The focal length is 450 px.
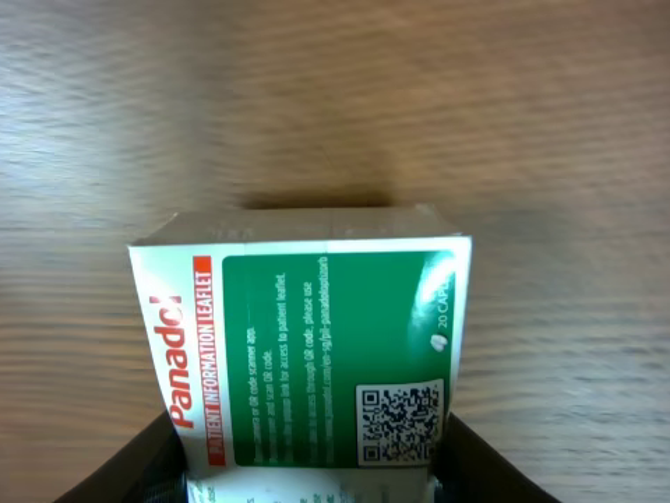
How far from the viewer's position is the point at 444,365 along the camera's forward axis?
0.227ft

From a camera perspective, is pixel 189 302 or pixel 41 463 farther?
pixel 41 463

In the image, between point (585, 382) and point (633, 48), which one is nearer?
point (633, 48)

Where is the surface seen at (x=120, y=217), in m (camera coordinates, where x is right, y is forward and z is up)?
(-0.049, 0.102, 0.008)

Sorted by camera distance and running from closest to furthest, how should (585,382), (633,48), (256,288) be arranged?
(256,288)
(633,48)
(585,382)

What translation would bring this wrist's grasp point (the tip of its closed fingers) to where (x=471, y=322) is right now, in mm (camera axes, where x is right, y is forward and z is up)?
(34, 9, 19)

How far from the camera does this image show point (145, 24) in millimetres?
90

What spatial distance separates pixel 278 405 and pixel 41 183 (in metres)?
0.077

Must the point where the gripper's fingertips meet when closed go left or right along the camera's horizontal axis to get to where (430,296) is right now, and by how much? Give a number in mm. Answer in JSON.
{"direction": "right", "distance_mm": 17}

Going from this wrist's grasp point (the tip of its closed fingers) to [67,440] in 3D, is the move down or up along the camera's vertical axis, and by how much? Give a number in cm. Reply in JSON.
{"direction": "down", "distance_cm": 1.8}

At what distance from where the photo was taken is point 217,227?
79 mm

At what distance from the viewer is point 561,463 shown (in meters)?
0.113

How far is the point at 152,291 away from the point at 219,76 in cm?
4.9

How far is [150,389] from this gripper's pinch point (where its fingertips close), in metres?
0.049

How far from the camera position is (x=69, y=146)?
0.098 metres

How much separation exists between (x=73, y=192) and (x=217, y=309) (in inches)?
2.33

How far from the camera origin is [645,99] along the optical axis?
3.47 inches

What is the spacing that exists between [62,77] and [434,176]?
0.082 meters

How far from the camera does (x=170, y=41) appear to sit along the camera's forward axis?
0.090 m

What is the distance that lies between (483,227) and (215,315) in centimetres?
6.0

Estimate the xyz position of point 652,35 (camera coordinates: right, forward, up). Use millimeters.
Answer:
(59, 85, 40)

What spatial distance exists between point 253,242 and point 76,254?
0.065 metres

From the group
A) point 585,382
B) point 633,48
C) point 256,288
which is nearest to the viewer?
point 256,288

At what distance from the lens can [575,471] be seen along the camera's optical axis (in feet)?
0.372

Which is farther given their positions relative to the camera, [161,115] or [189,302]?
[161,115]

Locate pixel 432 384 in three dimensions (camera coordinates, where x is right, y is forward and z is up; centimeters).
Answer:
(1.5, 7.0, -2.0)

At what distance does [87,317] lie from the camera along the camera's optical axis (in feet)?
0.362
